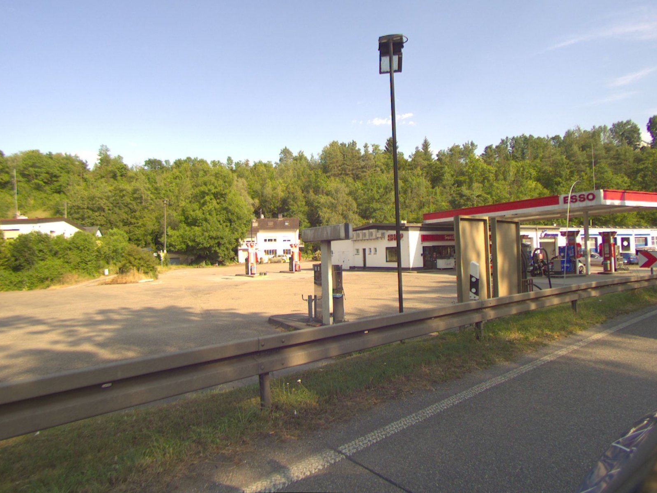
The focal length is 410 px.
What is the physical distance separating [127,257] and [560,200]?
116 ft

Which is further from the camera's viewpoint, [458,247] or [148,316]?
[148,316]

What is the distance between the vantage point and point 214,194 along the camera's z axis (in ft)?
228

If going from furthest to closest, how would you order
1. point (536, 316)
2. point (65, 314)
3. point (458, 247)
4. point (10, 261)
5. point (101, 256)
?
1. point (101, 256)
2. point (10, 261)
3. point (65, 314)
4. point (536, 316)
5. point (458, 247)

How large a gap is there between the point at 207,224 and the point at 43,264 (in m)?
28.2

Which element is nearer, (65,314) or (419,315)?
(419,315)

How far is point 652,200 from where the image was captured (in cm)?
2936

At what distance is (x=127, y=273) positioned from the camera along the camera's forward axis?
1361 inches

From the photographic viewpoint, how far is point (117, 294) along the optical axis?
805 inches

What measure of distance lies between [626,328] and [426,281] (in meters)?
18.5

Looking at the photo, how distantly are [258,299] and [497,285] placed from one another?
34.9 ft

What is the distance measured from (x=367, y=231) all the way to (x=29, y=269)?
3343cm

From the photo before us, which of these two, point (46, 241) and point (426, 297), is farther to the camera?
point (46, 241)

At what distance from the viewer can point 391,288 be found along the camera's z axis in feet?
72.0

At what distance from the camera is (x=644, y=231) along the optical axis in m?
60.4

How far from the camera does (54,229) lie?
171 feet

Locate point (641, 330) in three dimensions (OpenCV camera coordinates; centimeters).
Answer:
(541, 140, 753)

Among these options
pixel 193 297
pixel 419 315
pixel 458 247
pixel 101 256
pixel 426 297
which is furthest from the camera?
pixel 101 256

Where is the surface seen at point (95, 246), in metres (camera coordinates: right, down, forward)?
(-26.21, 0.00, 44.02)

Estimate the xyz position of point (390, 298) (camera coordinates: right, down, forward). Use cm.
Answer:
(246, 200, 1657)

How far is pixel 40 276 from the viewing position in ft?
119

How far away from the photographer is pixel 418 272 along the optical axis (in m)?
35.0

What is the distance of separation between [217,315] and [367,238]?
3194 centimetres
